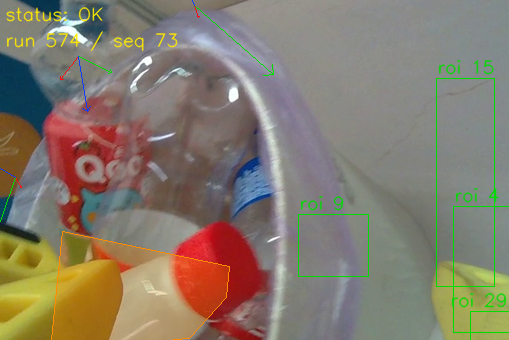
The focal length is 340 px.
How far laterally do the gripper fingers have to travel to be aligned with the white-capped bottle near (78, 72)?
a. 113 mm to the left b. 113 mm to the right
a. 113 mm to the left

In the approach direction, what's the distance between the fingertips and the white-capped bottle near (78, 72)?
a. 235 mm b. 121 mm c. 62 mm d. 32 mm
b. 121 mm

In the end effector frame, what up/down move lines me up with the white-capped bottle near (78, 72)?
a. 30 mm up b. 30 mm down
a. 30 mm up

